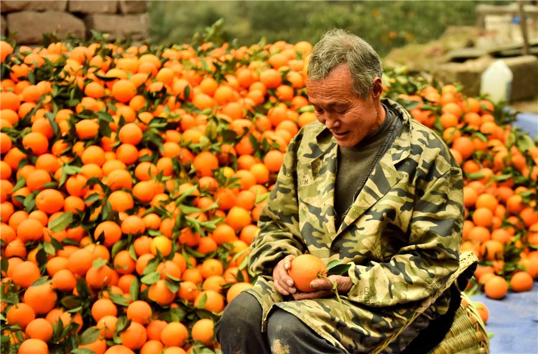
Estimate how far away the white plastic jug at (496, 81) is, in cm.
434.8
